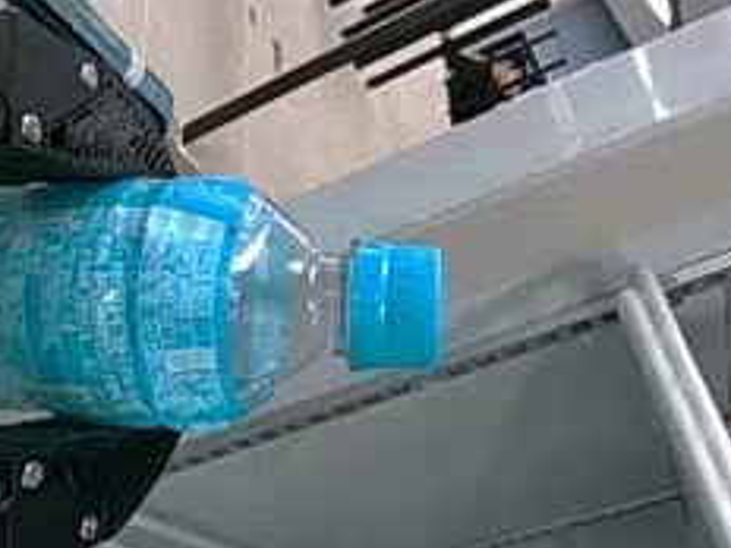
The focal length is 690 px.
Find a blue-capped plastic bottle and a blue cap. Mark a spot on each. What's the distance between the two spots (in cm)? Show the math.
Blue-capped plastic bottle: at (124, 303), depth ~ 14.0 cm
Blue cap: at (395, 303), depth ~ 16.4 cm
Difference across the image ~ 5.5 cm
Depth difference = 16.4 - 14.0 = 2.4 cm
Distance = sqrt(difference across the image**2 + depth difference**2) = sqrt(5.5**2 + 2.4**2) = 6.0 cm
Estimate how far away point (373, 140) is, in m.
2.40
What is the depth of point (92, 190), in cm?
15.4
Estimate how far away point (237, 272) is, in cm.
15.1
